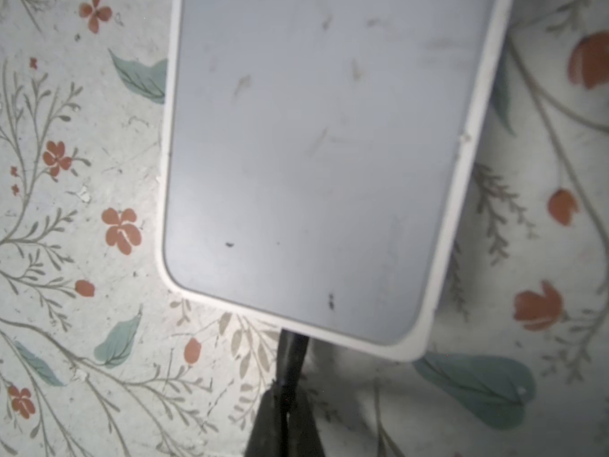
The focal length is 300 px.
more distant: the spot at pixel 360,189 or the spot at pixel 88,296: The spot at pixel 88,296
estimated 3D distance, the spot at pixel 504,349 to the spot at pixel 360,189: 5.9 centimetres
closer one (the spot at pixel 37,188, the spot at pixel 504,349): The spot at pixel 504,349
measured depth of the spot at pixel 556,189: 7.8 centimetres
